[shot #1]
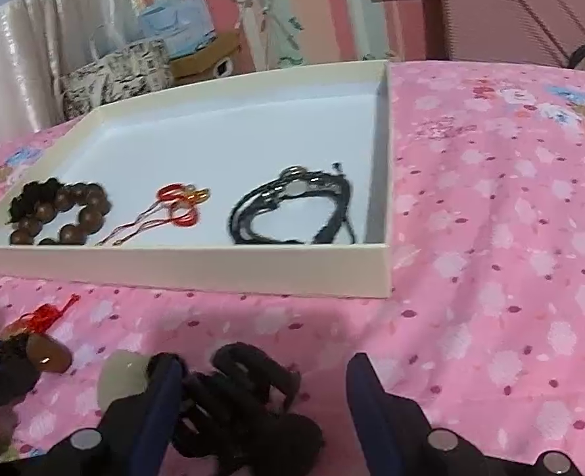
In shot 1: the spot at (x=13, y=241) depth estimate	10.5 inches
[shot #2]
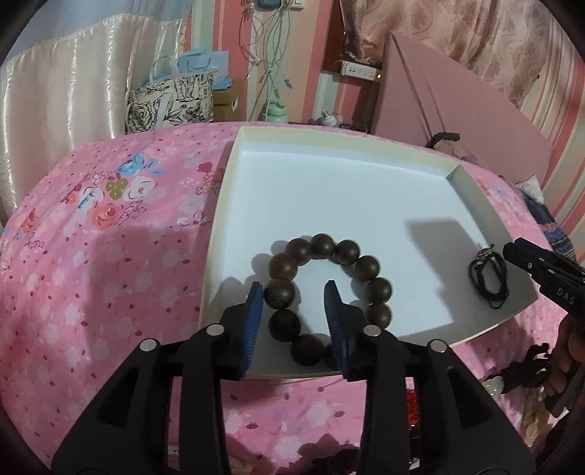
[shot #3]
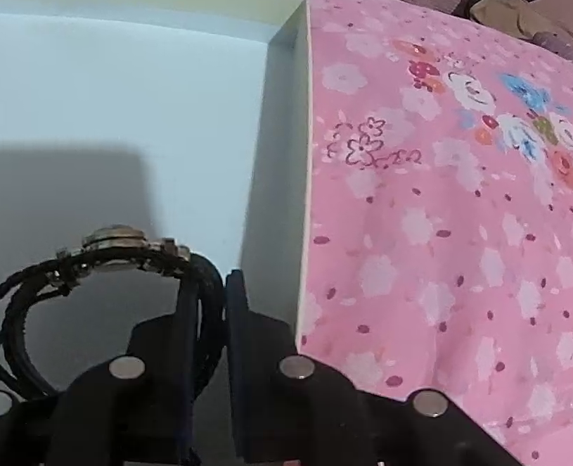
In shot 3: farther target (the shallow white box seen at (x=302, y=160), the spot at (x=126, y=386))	the shallow white box seen at (x=302, y=160)
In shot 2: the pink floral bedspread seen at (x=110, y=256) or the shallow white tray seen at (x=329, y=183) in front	the pink floral bedspread
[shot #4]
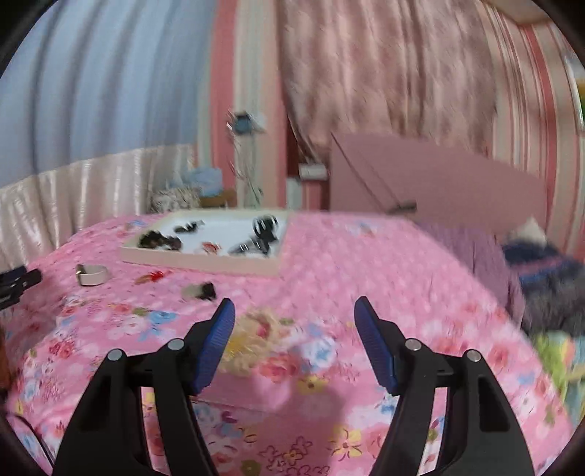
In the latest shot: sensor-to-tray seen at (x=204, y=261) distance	13.1 inches
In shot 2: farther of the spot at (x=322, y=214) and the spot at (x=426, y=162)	the spot at (x=426, y=162)
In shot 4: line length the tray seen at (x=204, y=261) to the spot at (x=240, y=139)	39.7 inches
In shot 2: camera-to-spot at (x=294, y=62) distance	27.5 inches
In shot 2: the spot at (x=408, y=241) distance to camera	7.6 inches
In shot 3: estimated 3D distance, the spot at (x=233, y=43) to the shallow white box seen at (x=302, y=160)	4.6 inches
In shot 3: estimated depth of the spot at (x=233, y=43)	8.8 inches
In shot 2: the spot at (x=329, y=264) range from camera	6.5 inches
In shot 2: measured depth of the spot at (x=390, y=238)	7.5 inches
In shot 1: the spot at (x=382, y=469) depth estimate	3.0 inches
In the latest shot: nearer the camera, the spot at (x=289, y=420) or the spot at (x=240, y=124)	the spot at (x=289, y=420)
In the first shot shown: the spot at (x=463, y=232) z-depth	7.7 inches
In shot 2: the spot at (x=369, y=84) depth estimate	30.4 inches
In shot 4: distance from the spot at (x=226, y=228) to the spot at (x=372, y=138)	35.9 inches
